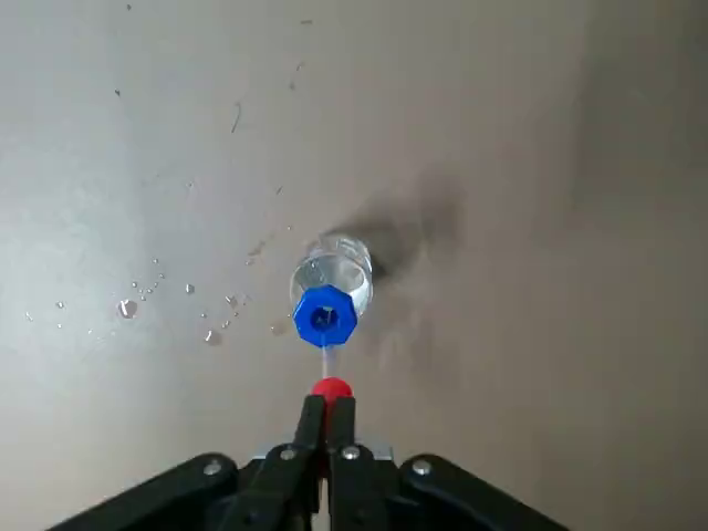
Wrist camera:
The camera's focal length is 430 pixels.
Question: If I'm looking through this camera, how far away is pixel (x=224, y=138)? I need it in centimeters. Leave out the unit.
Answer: 31

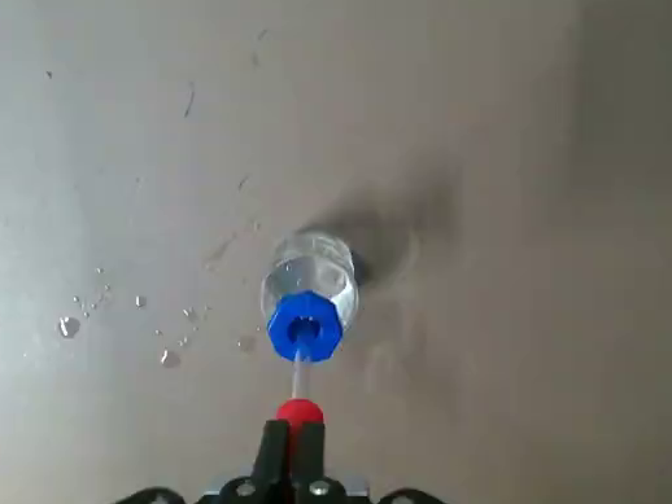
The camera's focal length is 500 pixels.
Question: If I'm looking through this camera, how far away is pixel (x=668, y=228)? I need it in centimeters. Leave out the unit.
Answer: 34

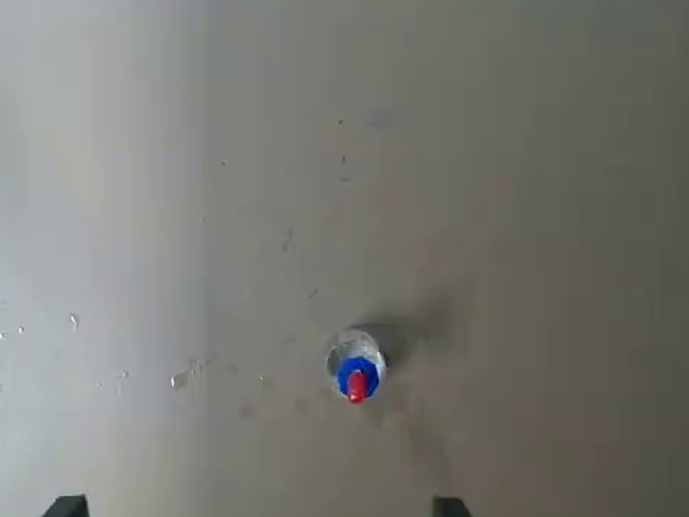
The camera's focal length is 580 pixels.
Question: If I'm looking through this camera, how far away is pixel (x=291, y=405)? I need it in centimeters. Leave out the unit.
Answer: 59

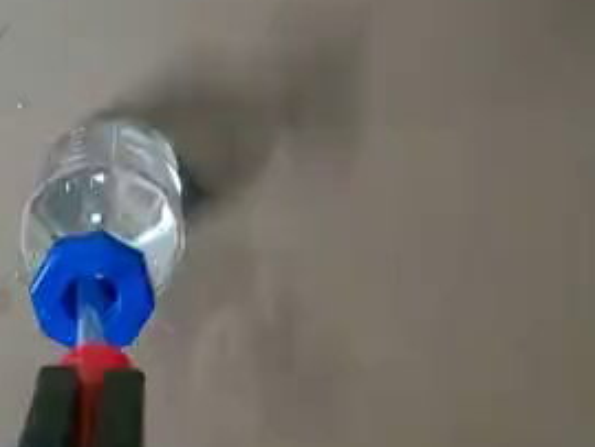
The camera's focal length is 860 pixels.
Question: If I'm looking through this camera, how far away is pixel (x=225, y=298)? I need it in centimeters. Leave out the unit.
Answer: 37

